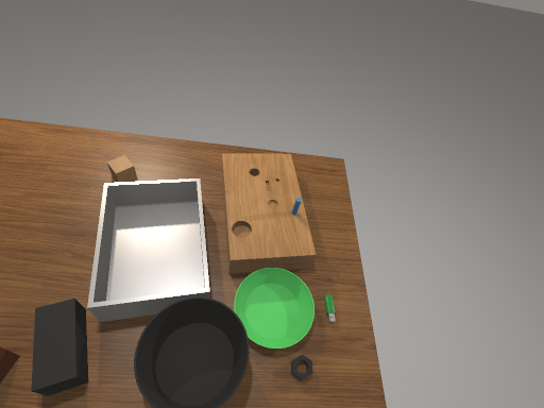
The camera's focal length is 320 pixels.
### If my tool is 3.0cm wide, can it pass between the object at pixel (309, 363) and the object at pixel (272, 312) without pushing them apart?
No.

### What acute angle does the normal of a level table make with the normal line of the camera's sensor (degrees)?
38°.

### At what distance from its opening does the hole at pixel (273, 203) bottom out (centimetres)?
0.4cm.

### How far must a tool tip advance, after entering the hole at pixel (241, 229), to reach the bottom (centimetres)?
1.2cm.

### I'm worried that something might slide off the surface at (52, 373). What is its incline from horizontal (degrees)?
0°.

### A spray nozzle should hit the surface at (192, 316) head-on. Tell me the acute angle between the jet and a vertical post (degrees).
72°.

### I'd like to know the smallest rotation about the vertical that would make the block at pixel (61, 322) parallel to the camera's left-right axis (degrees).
70°.

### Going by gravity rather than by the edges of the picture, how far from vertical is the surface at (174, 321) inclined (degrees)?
17°.

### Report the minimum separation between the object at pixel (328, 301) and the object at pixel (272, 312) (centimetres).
2.7cm.

